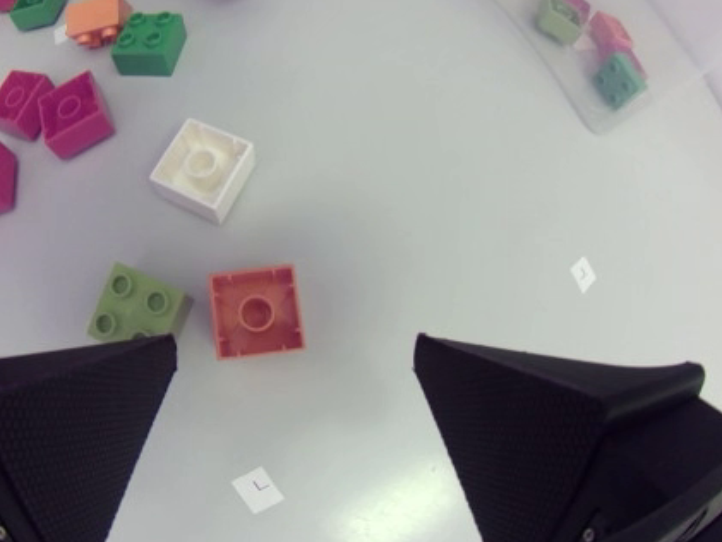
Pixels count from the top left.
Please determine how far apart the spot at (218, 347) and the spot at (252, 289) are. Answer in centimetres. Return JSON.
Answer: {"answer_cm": 2.5}
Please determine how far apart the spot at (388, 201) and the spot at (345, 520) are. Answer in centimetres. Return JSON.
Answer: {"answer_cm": 14.5}
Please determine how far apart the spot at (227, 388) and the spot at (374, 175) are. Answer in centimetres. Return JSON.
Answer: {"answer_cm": 11.5}
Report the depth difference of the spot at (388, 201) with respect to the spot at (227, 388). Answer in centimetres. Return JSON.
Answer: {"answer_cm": 3.1}
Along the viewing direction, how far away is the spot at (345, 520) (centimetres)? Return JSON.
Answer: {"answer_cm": 14.5}
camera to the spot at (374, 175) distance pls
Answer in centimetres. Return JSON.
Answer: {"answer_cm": 17.9}
